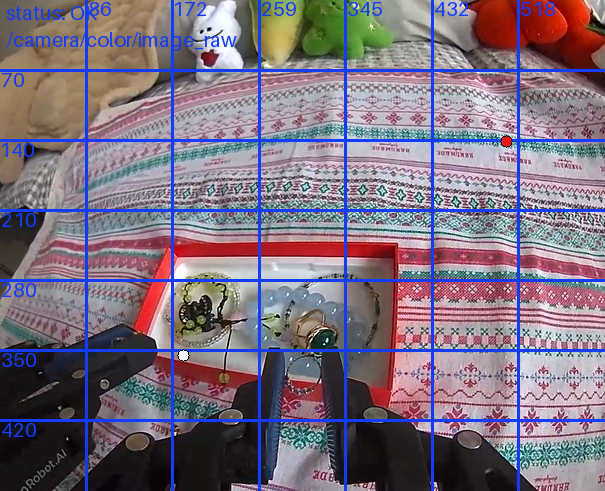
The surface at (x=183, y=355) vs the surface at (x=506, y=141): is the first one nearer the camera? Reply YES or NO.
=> YES
